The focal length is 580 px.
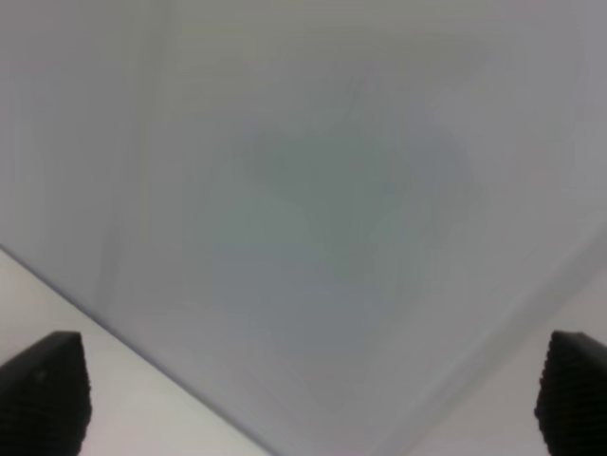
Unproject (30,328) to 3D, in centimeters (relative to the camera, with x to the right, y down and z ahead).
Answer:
(-30.9, 11.2, 65.7)

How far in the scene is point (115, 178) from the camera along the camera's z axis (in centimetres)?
56.3

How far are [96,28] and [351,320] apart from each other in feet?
1.107

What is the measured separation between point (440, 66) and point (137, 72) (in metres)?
0.260

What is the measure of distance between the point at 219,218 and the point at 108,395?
0.265m

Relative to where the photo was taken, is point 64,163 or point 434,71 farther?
point 64,163

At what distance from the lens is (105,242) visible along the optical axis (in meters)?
0.605

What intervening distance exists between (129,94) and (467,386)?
38.9cm

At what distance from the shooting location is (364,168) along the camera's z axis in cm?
45.3

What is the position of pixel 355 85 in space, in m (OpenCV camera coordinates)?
(0.037, -0.106, 0.429)

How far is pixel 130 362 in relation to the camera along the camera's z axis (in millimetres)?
654

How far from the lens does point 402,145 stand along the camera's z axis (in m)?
0.434

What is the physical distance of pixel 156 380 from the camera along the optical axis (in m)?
0.652

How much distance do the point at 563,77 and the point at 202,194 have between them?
30.8cm

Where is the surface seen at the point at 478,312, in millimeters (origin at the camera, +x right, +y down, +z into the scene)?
(139, 67, 467)

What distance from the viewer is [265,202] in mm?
503

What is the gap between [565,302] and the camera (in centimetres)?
43.6

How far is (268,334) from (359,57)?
281mm

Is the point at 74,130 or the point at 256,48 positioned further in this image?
the point at 74,130

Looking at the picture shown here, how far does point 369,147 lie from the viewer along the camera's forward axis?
44.4cm

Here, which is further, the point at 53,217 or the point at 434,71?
the point at 53,217
